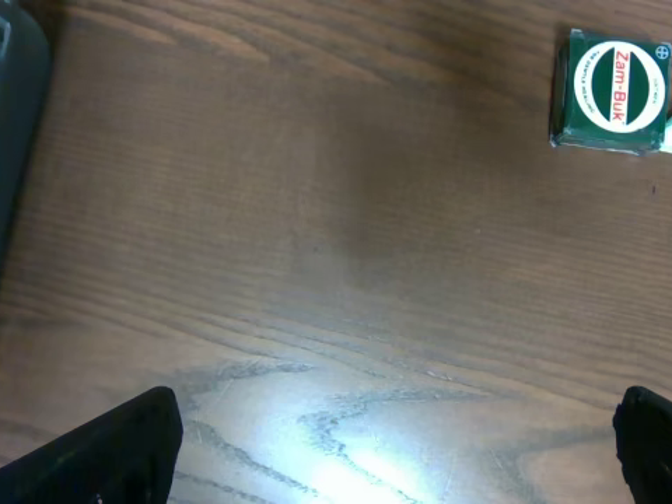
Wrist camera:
Q1. distance camera the green tin near (612,70)
Tell me briefly.
A1. Roughly 26.5 centimetres from the viewpoint.

Q2. Ignore everything else; how wide is the green tin near (612,70)? Tell me briefly.
A2. The green tin near (612,70): about 6.4 centimetres.

